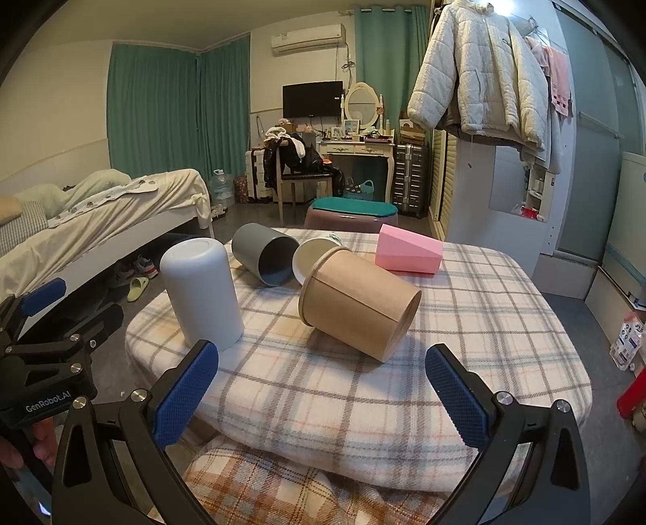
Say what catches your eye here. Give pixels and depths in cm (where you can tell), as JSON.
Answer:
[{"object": "pink cup", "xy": [408, 250], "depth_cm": 33.9}, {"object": "dark grey cup", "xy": [263, 259]}, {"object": "brown paper cup", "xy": [357, 303], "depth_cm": 19.6}, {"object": "white paper cup", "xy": [313, 253]}]

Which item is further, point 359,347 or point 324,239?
point 324,239

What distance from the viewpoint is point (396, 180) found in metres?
2.181

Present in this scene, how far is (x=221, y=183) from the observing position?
2.627 meters

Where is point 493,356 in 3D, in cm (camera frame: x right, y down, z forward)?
(17.8, 8.9, 20.6)

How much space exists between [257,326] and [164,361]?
11.4 cm

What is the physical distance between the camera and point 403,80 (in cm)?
196.1

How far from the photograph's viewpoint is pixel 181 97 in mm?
2440

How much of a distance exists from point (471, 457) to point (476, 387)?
131 millimetres

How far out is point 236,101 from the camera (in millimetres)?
2681

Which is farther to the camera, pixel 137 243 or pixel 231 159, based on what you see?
pixel 231 159

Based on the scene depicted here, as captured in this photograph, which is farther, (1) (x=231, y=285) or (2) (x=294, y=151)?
(2) (x=294, y=151)

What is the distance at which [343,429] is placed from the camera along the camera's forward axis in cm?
16.0

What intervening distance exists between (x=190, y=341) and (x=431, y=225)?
2143mm

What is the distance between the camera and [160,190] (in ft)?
4.091

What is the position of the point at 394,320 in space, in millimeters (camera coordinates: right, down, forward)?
(54, 38, 182)

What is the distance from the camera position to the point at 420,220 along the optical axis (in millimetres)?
2223

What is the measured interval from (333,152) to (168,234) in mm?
1703
